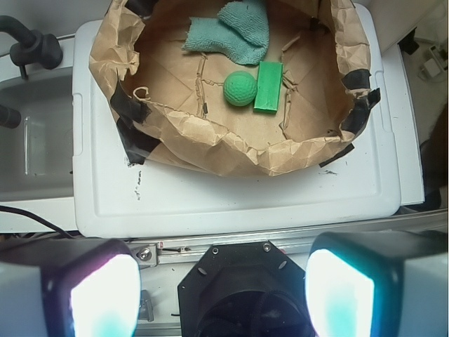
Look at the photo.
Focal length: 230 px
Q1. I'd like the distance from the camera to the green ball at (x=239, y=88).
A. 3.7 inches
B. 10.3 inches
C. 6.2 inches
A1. B.

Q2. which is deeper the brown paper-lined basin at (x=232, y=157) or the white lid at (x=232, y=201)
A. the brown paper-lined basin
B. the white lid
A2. B.

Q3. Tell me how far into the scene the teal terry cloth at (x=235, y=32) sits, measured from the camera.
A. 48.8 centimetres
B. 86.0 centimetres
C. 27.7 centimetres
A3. C.

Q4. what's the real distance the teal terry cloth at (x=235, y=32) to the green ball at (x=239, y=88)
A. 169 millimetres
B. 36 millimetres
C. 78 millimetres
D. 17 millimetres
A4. C.

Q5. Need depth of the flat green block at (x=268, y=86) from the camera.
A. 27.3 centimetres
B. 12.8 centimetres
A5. A.

